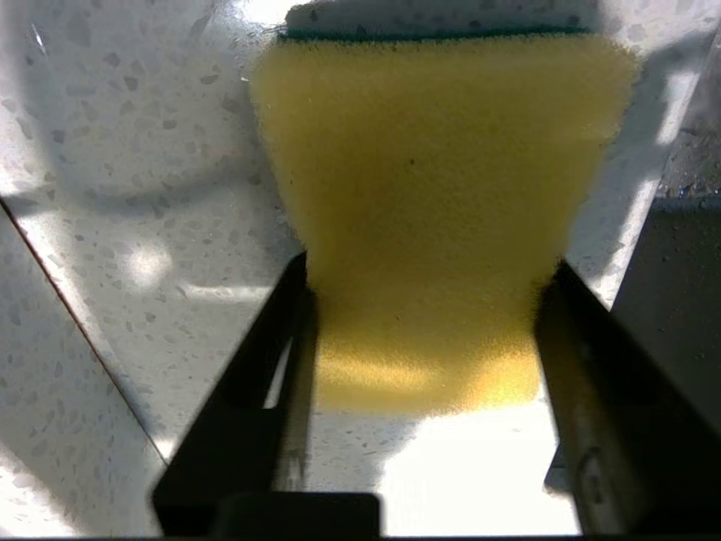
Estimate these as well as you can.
1. What's the range from the camera to the sponge at x=430, y=210? A rough figure will do.
The z-distance from the camera to the sponge at x=430, y=210 is 10 centimeters.
2. How far is the surface at x=232, y=253 from me, looking through this camera? A rough figure will do.
The surface at x=232, y=253 is at a depth of 13 centimeters.
3. How far is the sponge at x=430, y=210 from the surface at x=39, y=334? A rough figure will do.
In the real scene, the sponge at x=430, y=210 and the surface at x=39, y=334 are separated by 11 centimeters, point to point.
4. What depth would a depth sensor at the camera report for the surface at x=28, y=269? A rough figure will do.
The camera sees the surface at x=28, y=269 at a depth of 13 centimeters.
